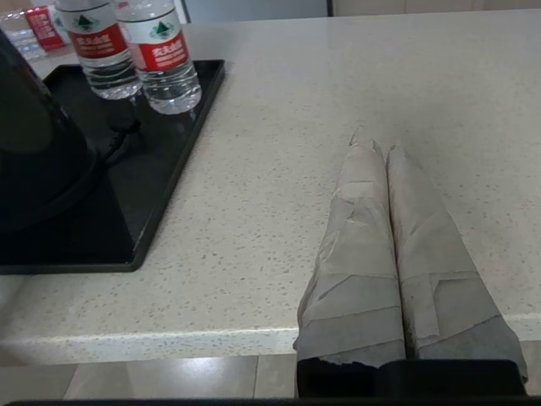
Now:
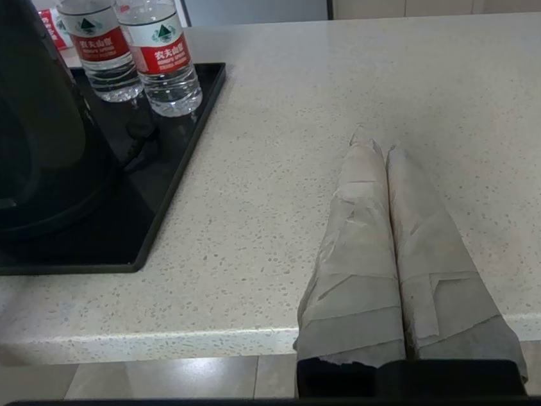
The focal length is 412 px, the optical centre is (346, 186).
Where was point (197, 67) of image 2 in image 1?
[195, 64]
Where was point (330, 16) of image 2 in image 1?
[330, 13]
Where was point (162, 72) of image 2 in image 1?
[160, 69]
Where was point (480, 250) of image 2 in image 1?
[481, 249]
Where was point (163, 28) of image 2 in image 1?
[161, 25]
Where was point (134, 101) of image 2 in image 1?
[132, 98]
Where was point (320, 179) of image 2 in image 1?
[319, 177]
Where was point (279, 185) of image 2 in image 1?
[279, 184]
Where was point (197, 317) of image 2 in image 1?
[195, 316]
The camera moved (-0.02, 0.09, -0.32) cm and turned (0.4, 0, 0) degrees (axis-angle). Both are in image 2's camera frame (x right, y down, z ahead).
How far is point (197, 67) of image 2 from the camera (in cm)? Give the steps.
In image 1: (195, 64)
Lens distortion: small
Corrected for the turn = (195, 64) rotated by (-0.4, 0, 0) degrees = (195, 67)
Disparity in x = 195 - 197 = -2 px, too small to triangulate
Estimated depth ≈ 56.6 cm
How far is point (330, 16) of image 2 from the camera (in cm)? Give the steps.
In image 1: (330, 13)
Lens distortion: small
Corrected for the turn = (330, 13) rotated by (-0.4, 0, 0) degrees = (330, 16)
Disparity in x = 330 - 330 = 0 px, too small to triangulate
Estimated depth ≈ 170.6 cm
